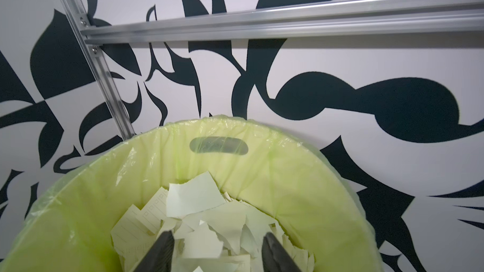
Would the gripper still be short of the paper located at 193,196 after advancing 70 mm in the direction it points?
yes

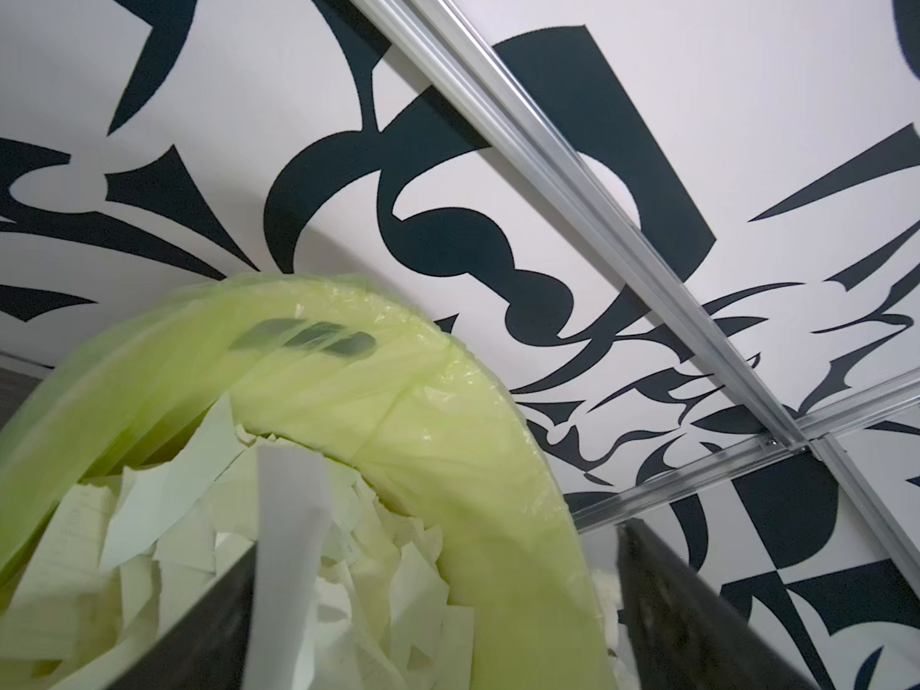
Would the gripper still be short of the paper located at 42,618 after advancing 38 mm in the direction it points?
no

